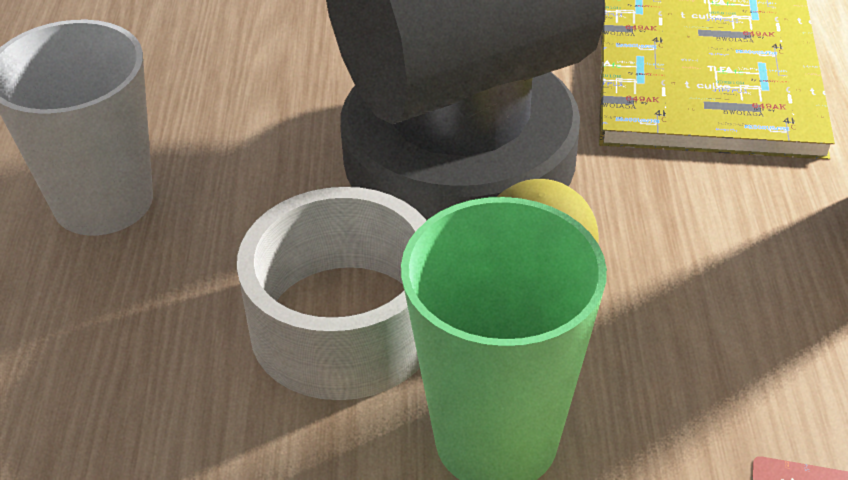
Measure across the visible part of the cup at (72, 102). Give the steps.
Real size ≈ 10.9 cm
Edge pixels: (67, 21), (82, 234)
Apparent size = √((82 - 67)² + (234 - 21)²) = 214 px
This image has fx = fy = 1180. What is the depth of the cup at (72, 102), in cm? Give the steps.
Distance from the camera = focal length · real size / apparent size = 1180 · 10.9 / 214 = 60.1 cm
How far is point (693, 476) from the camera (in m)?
0.503
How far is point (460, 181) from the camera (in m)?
0.587
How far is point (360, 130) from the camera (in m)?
0.617
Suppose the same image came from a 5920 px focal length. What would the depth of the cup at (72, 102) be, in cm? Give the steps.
Distance from the camera = focal length · real size / apparent size = 5920 · 10.9 / 214 = 301.5 cm
